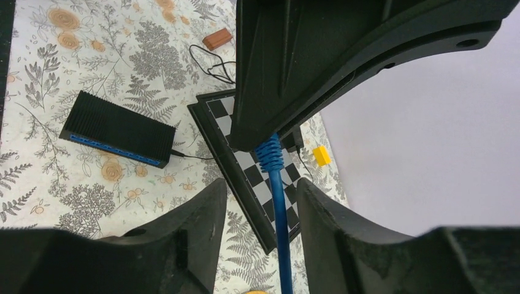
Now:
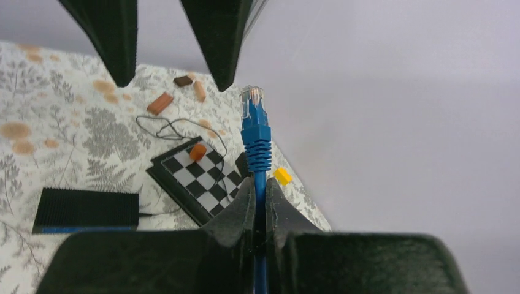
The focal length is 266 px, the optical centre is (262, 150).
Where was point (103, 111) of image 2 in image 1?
[158, 28]
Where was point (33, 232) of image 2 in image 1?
[61, 135]
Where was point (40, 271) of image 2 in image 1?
[59, 179]
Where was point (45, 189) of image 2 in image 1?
[81, 92]
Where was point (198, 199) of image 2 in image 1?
[235, 153]
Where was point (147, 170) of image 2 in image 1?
[189, 106]
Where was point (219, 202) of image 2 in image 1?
[255, 164]
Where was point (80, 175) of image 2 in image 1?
[120, 89]
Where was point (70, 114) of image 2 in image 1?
[124, 19]
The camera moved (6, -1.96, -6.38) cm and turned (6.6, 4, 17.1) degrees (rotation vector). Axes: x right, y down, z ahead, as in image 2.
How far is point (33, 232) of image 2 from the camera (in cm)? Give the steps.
In image 1: (61, 135)
Lens distortion: small
Corrected for the turn = (61, 135) rotated by (-6.6, -4, -17.1) degrees = (37, 232)
Parallax in x = 37 - 33 = 4 px, too small to triangulate
Estimated depth ≈ 38.1 cm
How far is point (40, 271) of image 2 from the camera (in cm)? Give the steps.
In image 1: (59, 179)
Lens distortion: small
Corrected for the turn = (59, 179) rotated by (-6.6, -4, -17.1) degrees = (45, 280)
Parallax in y = 280 - 271 = 9 px, too small to triangulate
Estimated depth ≈ 36.3 cm
